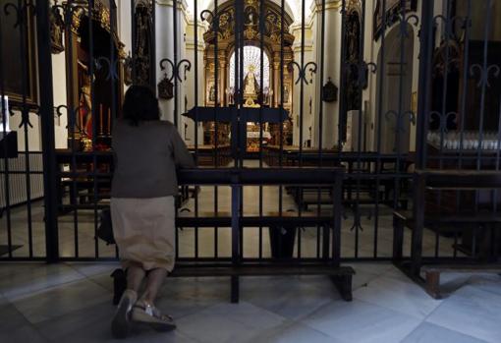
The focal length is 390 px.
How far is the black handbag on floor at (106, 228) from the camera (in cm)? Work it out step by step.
Opposite edges: (102, 209), (107, 244)
Physical span ≈ 23.4 cm
Span in pixels = √((107 − 102)² + (244 − 209)²) = 35 px
Depth = focal length × physical span ÷ span in pixels = 390 × 23.4 ÷ 35 = 260.7 cm
